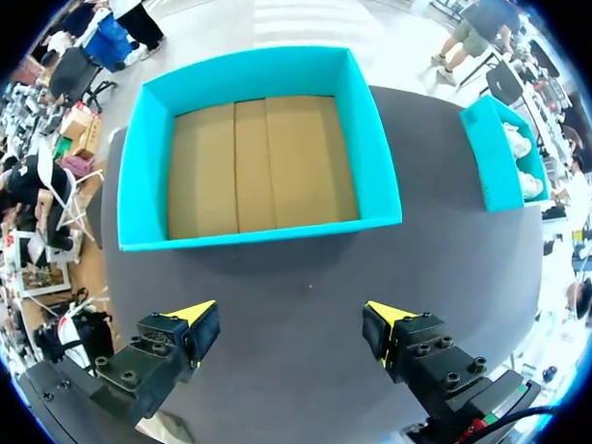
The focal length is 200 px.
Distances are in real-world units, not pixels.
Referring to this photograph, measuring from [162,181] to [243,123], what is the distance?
195mm

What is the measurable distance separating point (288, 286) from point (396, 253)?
21.3 cm

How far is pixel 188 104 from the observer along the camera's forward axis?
1.084ft

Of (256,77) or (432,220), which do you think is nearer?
(256,77)

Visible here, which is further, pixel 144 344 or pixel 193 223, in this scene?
pixel 193 223

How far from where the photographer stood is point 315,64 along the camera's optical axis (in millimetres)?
278

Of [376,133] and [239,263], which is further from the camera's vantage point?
[239,263]

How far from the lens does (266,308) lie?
0.34m

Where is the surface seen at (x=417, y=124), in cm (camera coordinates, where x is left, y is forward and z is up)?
(-29.3, 38.5, 23.6)

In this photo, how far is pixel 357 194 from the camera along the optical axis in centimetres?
35.1

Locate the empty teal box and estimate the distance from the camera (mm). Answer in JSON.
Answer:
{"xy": [255, 233], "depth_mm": 209}

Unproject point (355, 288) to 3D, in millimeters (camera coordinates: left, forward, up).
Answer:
(-108, 347, -120)

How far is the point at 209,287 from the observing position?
0.34m

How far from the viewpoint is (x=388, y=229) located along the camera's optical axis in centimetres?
35.9

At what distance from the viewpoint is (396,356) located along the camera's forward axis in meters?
0.06

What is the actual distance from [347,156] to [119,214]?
392 mm

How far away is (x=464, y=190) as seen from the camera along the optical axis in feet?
1.24

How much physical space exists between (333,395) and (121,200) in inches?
21.24
